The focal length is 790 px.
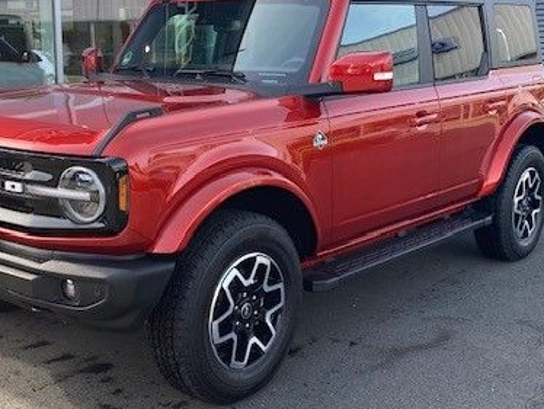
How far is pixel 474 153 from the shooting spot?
5.42 metres

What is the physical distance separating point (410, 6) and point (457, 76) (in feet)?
2.11

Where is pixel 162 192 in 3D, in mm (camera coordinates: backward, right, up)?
(-3246, -457, 48)

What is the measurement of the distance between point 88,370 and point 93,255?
1.01 m

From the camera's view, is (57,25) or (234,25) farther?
(57,25)

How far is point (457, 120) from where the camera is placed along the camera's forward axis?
16.9ft

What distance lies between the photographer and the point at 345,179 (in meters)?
4.24

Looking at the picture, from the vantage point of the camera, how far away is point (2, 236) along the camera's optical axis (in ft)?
11.1

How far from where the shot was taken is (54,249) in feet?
10.7

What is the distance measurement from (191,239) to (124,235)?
35 cm

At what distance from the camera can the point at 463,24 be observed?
5.46 metres

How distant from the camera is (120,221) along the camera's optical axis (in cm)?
314

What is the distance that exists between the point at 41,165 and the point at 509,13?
13.5ft

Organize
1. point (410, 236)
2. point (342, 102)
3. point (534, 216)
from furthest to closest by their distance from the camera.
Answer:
point (534, 216), point (410, 236), point (342, 102)

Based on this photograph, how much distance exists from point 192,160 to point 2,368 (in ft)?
5.18

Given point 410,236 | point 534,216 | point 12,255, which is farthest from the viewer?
point 534,216

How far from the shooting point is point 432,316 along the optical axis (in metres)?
4.88

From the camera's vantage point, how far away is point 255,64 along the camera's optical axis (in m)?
4.30

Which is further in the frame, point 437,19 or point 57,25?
point 57,25

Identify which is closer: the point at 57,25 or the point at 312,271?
the point at 312,271

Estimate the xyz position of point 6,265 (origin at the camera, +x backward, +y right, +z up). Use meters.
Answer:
(-3.29, -1.13, -0.26)

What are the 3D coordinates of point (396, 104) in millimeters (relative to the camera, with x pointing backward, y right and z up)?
(-4612, 717, 583)

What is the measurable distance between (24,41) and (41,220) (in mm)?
5167
